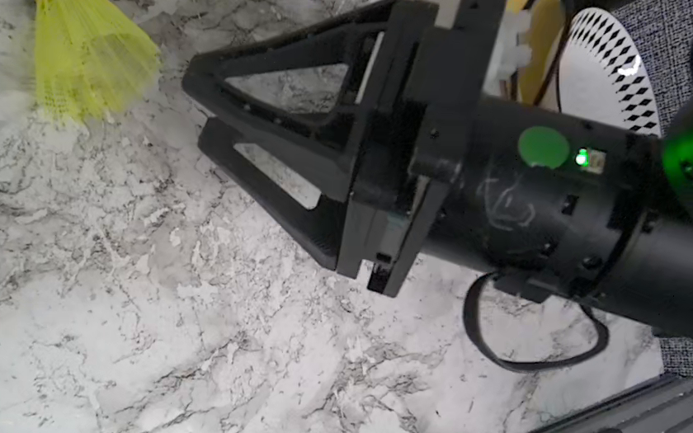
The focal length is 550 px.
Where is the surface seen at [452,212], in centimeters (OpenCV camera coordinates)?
(3.0, 0.0, 18.6)

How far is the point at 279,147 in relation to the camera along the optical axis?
0.599 ft

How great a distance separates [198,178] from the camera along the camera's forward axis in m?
0.322

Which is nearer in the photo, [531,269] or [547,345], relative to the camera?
[531,269]

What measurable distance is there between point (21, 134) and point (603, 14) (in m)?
0.562

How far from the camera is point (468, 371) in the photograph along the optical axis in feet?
1.539

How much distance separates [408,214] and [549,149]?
42 millimetres

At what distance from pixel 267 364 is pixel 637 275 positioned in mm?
208

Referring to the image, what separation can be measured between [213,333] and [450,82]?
20.0 cm

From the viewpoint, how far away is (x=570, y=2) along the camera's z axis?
0.644 meters

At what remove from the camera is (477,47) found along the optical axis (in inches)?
6.91

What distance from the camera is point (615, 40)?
0.656 m

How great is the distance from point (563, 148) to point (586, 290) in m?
0.043

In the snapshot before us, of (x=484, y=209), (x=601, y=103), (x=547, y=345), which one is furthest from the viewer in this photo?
(x=601, y=103)

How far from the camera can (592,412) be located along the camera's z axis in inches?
23.41

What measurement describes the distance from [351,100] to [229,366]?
18.6cm

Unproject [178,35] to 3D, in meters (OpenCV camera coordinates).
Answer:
(-0.102, -0.100, 0.329)

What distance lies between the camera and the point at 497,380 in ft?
1.625

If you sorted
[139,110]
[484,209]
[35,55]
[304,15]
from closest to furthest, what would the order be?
[484,209], [35,55], [139,110], [304,15]

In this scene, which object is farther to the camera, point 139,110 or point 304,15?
point 304,15

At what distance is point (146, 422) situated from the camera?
0.889 ft

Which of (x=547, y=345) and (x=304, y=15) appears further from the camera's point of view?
(x=547, y=345)

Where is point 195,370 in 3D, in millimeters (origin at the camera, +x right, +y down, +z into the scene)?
(-86, 83, 297)
